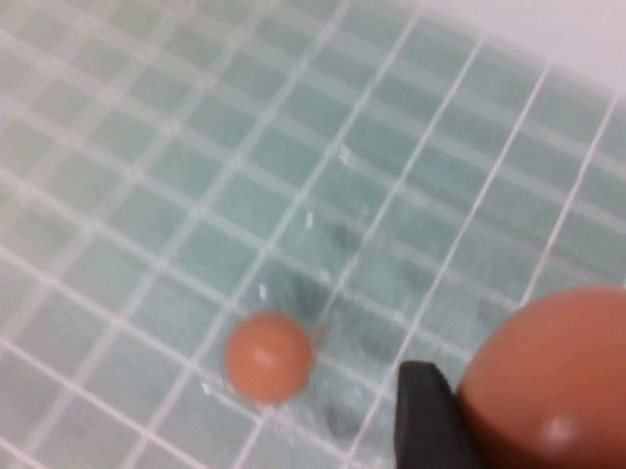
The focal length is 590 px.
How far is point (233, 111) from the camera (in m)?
0.380
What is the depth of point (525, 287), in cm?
34.5
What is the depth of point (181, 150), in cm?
36.8
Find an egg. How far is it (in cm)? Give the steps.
Pixel: (268, 354)
Edge pixels: (268, 311), (268, 403)
Span in pixels = 403 − 311 = 92 px
Real span ≈ 4.4 cm
Distance from the camera = focal length × real span ÷ span in pixels = 590 × 4.4 ÷ 92 = 28.2 cm
